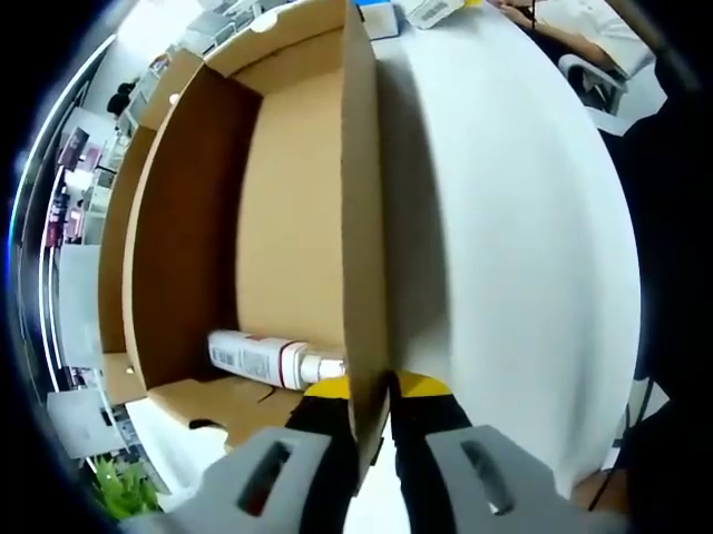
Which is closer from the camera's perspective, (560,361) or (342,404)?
(342,404)

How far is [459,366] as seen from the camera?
0.134 meters

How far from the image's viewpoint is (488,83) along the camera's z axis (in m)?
0.143

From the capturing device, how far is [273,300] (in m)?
0.165

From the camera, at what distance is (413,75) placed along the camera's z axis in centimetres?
15.8

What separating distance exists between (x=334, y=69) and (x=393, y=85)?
7.1cm

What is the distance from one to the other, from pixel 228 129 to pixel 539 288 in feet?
1.012

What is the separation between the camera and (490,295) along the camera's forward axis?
0.134 m

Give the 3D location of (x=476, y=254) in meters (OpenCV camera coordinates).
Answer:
(0.065, -0.011, 0.138)

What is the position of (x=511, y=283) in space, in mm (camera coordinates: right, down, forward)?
(89, 7, 132)

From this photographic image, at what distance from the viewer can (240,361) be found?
137 millimetres

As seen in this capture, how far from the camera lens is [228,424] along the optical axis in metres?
0.085

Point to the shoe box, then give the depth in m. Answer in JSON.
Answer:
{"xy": [290, 211], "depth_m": 0.168}

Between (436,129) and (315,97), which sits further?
(315,97)

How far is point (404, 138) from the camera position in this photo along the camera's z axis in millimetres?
155

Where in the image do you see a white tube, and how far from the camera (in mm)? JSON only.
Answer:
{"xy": [273, 359], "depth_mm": 132}

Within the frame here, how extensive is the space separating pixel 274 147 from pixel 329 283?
0.134m

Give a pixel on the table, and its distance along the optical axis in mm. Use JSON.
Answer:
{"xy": [524, 245], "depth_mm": 131}

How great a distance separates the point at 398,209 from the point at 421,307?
0.065m

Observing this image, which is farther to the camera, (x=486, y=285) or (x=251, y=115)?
(x=251, y=115)
